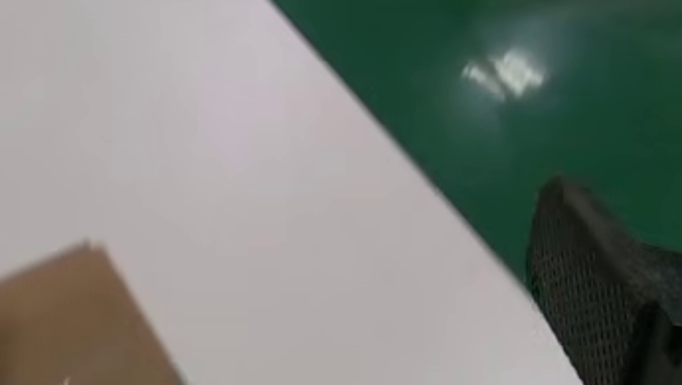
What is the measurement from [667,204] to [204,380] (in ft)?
4.049

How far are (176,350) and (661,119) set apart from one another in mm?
1380

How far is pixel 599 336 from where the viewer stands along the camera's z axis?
0.132 metres

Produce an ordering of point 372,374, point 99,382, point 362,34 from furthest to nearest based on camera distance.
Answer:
point 362,34
point 372,374
point 99,382

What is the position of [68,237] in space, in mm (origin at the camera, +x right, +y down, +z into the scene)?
(-152, 26, 465)

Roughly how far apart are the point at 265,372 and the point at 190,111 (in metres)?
0.181

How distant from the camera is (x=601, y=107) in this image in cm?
162.8

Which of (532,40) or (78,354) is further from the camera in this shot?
(532,40)

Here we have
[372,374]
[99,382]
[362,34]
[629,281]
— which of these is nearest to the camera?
[629,281]

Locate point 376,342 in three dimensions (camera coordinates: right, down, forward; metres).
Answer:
(0.017, 0.079, 0.465)

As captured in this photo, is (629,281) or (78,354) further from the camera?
(78,354)

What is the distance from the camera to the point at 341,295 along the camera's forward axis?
0.479m

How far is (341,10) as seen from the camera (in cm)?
164.5

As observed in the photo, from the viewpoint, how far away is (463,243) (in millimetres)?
516

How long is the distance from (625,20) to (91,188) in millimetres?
1513

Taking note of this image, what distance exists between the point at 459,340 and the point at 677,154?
123.3cm

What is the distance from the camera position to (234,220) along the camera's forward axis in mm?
493

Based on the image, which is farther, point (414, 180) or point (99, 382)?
point (414, 180)

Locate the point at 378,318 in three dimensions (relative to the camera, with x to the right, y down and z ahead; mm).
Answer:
(18, 68, 474)

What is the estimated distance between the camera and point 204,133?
52.9cm

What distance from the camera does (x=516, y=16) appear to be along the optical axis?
1.737 metres

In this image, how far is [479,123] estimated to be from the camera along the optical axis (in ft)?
5.040

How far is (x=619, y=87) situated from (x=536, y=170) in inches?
11.57
